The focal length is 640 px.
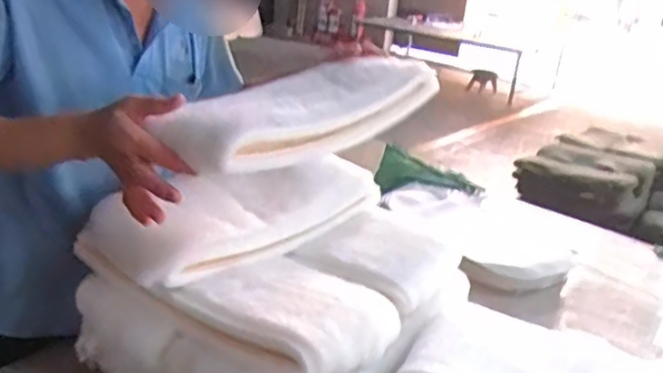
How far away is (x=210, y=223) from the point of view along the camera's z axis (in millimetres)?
870

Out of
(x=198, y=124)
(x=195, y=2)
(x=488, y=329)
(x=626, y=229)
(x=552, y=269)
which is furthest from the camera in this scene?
(x=626, y=229)

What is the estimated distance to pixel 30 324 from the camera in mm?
1041

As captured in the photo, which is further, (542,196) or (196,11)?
(542,196)

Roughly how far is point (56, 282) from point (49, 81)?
1.094 ft

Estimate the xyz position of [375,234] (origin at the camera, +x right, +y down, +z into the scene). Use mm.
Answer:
(69, 76, 1010)

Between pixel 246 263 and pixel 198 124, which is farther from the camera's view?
pixel 246 263

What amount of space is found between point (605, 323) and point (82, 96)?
3.442 feet

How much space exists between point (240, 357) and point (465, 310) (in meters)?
0.348

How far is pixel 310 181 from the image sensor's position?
987 mm

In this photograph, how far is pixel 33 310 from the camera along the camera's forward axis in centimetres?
103.5

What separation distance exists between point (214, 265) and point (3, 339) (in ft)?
1.403

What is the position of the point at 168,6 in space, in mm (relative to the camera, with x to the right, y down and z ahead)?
(-247, -272, 969)

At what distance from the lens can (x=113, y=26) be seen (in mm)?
892

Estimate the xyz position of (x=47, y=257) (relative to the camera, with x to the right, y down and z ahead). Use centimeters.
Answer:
(-45.0, 11.3, 101.3)

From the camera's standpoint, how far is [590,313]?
129.9 cm

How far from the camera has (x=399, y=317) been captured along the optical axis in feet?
2.815

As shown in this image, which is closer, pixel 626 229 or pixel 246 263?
pixel 246 263

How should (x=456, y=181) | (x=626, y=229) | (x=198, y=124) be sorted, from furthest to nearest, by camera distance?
1. (x=626, y=229)
2. (x=456, y=181)
3. (x=198, y=124)

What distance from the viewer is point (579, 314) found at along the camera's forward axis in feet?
4.242

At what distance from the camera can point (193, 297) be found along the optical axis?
2.657 ft

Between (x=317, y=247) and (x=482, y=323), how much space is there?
266 millimetres

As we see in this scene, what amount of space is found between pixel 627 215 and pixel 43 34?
210.1 cm
